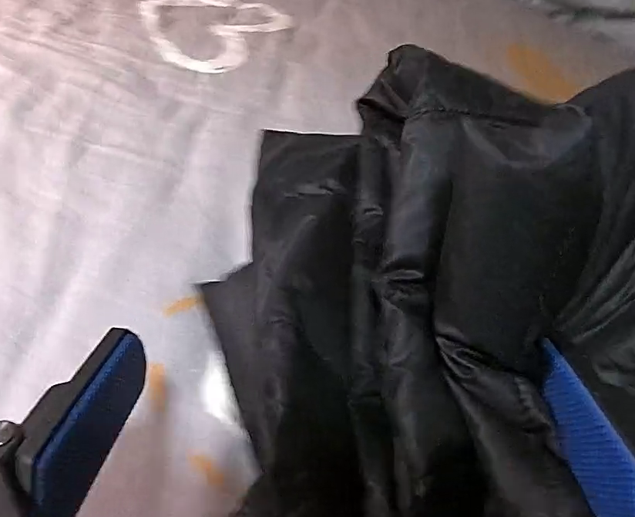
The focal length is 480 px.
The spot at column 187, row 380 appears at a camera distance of 15.1 centimetres.
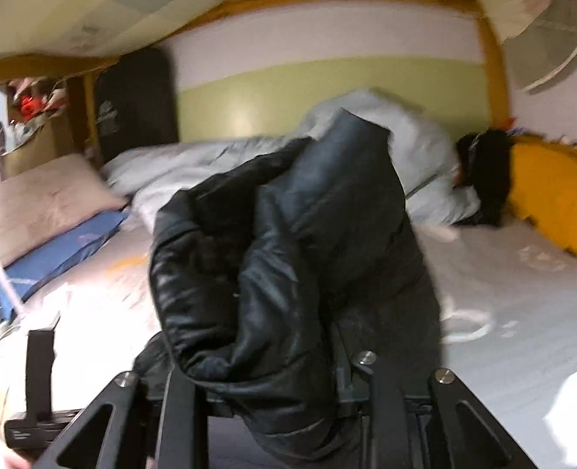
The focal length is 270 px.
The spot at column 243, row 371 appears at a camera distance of 6.7 centimetres.
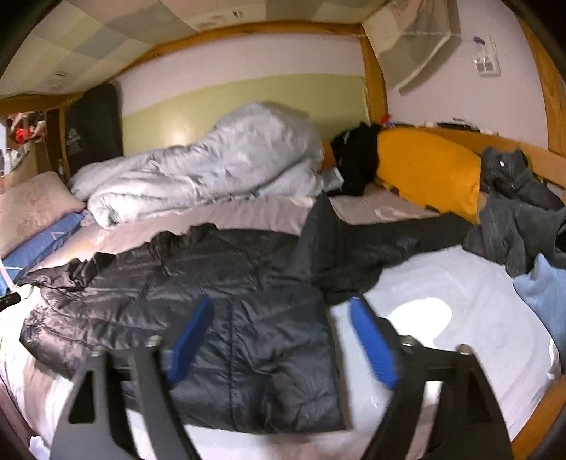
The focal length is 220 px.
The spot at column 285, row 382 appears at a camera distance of 14.7 centimetres.
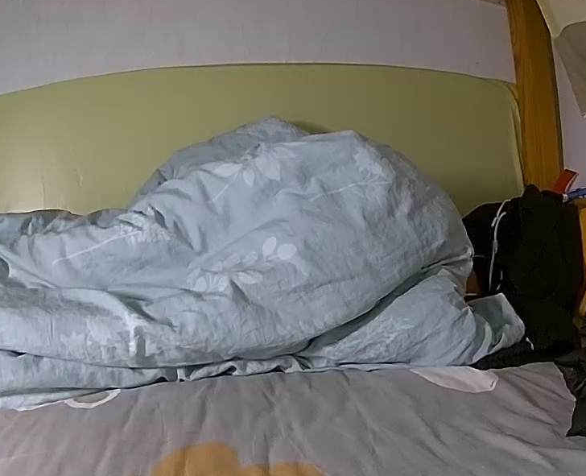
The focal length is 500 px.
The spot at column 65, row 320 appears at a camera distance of 54.5 centimetres.
